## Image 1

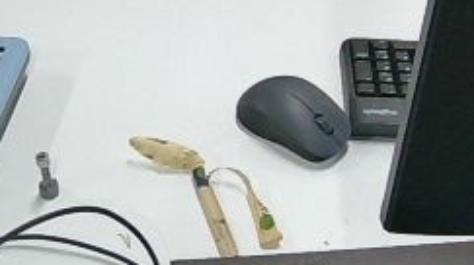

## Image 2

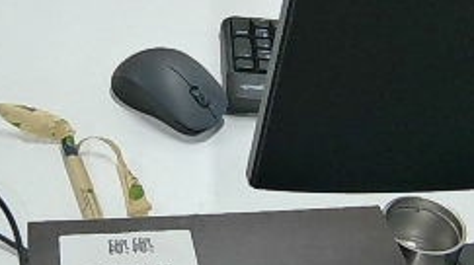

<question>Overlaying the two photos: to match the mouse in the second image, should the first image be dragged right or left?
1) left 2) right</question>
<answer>1</answer>
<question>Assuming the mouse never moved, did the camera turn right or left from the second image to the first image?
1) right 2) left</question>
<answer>2</answer>
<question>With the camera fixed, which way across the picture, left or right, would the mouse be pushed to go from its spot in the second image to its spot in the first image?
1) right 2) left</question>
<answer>1</answer>
